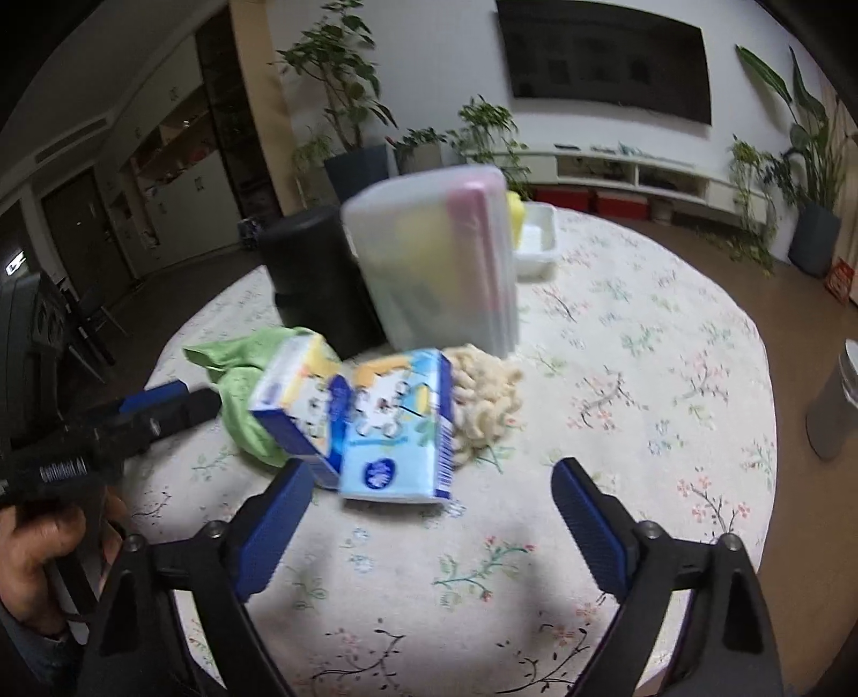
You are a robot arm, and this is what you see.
In this photo, the way the cream chenille sponge must go, left or right, to reach the black cylinder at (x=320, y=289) is left.
the depth move for the black cylinder to reach the blue-and-white pack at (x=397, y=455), relative to the camera, is closer
Considering only the image's vertical axis, the way the blue-and-white pack lies from the black cylinder is down.
Measured along the camera's axes, the move that sends the blue-and-white pack at (x=397, y=455) to where the cream chenille sponge at (x=483, y=380) is comes to 0.043m right, 0.034m up and 0.023m forward.
